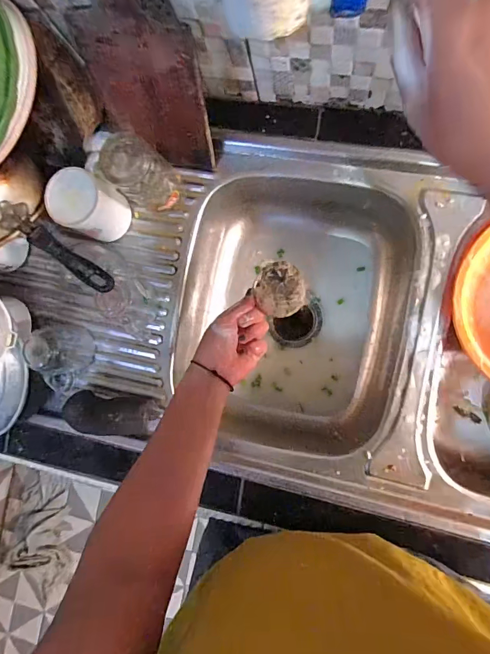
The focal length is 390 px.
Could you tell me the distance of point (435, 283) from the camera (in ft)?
1.77

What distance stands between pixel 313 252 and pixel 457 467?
0.44 m

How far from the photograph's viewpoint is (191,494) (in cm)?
41.1

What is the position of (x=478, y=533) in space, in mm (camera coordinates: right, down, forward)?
(318, 280, 532)

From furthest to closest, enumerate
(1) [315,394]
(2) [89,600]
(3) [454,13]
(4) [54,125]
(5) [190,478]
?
(1) [315,394] > (4) [54,125] > (5) [190,478] > (2) [89,600] > (3) [454,13]

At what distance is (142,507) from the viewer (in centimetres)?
37.4

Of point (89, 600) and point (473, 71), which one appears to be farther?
point (89, 600)

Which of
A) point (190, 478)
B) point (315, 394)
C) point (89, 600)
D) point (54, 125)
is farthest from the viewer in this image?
point (315, 394)

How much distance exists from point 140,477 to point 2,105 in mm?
413

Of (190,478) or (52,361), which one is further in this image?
(52,361)

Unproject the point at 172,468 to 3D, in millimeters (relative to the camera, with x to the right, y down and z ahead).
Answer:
(-76, 148, 406)

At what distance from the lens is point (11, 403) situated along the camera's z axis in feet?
1.94

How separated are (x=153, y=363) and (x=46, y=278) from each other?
0.775 feet

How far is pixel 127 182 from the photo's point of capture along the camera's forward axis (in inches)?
19.82

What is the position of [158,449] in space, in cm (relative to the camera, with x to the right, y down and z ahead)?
(-9.2, 13.0, 41.5)

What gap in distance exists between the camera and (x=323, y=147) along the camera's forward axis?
567 mm

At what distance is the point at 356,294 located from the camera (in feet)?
2.31

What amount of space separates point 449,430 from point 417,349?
0.725 feet

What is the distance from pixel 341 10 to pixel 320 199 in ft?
1.19

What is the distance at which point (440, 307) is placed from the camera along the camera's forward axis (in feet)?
1.78

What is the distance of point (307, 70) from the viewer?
491mm

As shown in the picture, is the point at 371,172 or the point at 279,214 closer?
the point at 371,172

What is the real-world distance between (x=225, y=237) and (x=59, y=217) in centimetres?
27.9
